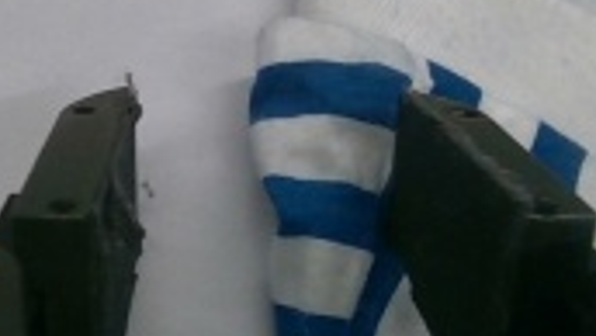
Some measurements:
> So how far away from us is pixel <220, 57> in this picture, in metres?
0.129
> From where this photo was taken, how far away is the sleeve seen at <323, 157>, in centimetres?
10.4
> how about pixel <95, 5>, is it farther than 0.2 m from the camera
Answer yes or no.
no
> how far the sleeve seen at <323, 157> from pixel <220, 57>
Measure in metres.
0.034
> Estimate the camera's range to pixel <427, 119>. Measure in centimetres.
8.9
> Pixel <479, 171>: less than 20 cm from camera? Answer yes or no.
yes
